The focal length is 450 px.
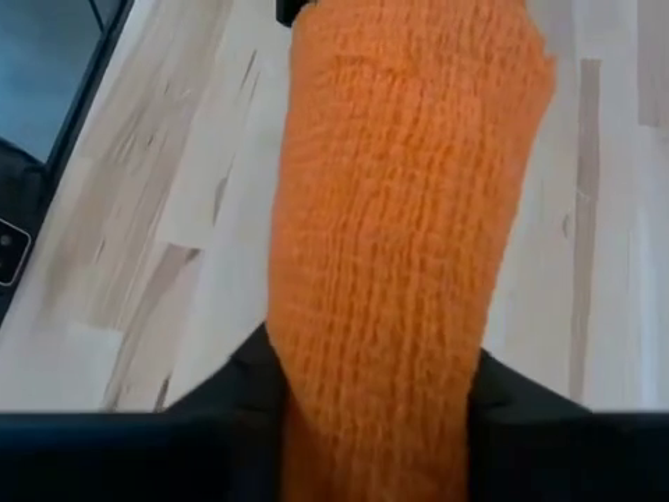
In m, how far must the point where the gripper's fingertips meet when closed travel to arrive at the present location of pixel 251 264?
0.229

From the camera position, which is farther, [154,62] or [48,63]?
[48,63]

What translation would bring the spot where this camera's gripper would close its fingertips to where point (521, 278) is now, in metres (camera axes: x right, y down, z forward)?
(0.127, 0.001, 0.214)

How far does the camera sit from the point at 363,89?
7.9 centimetres

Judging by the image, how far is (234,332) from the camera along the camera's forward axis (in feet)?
1.031

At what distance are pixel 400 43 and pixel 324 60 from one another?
0.014 metres

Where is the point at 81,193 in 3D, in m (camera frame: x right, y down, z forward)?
(-0.204, -0.047, 0.349)

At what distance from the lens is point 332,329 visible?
0.075m

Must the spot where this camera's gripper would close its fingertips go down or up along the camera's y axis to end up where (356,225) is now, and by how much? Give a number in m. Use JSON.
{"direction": "up", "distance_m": 0.022}

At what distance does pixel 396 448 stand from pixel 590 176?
13.38 inches

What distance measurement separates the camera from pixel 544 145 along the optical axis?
355mm

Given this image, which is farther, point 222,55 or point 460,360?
point 222,55

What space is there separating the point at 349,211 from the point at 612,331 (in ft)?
0.992

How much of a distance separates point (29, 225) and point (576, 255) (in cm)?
40.5

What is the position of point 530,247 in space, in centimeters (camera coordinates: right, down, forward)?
(13.8, -0.3, 33.0)

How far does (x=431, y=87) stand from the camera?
0.078 meters

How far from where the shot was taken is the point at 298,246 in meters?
0.081

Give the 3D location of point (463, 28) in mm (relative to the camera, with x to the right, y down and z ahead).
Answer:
(22, -38, 79)

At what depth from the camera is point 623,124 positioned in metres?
0.359

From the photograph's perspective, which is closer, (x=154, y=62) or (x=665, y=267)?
(x=665, y=267)

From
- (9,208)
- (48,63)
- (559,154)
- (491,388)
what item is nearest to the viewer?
(491,388)

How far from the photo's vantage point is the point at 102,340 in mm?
312

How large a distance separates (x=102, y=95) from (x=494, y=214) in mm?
396

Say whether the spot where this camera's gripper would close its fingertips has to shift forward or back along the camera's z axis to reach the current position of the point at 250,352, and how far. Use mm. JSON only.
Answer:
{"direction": "back", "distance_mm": 35}

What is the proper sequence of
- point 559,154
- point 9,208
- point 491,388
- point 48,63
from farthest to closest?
point 48,63 > point 559,154 > point 9,208 > point 491,388

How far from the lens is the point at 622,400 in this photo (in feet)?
0.977

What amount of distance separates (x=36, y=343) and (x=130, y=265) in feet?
0.282
